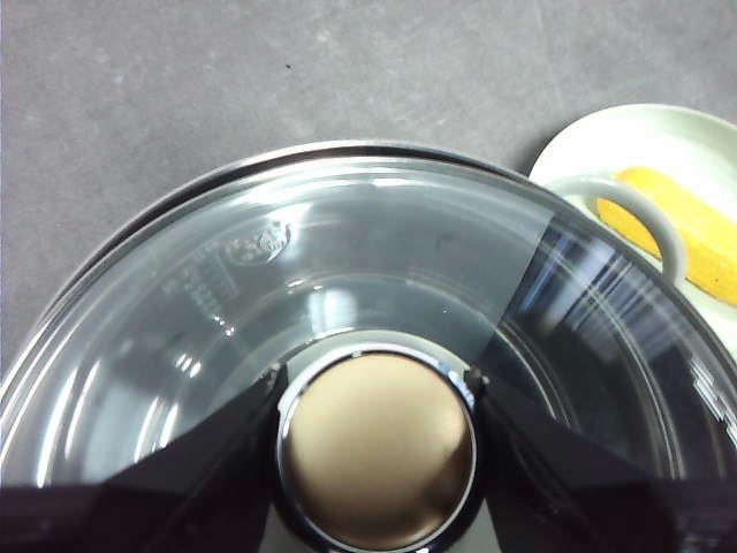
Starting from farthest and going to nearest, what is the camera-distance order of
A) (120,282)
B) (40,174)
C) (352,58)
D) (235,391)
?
(352,58)
(40,174)
(235,391)
(120,282)

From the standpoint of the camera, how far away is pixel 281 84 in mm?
386

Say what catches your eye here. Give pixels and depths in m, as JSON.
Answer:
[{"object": "lid", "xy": [346, 300], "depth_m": 0.177}]

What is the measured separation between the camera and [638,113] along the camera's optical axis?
369 mm

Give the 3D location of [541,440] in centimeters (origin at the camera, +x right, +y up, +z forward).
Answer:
(2.8, -2.8, 9.1)

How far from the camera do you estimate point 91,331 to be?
0.15 meters

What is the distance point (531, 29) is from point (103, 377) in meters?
0.41

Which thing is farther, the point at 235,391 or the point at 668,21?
the point at 668,21

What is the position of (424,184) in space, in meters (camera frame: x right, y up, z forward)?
(0.015, 0.030, 0.167)

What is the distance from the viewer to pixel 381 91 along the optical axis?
389 millimetres

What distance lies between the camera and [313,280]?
174 millimetres

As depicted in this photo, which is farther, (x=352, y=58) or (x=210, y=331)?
(x=352, y=58)

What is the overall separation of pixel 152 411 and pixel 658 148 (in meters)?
0.36

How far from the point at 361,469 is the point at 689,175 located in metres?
0.36

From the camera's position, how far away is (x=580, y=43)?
0.42 m

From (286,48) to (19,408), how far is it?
1.094 feet

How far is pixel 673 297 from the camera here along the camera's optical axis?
16.9 centimetres

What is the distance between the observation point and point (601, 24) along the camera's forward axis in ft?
1.40
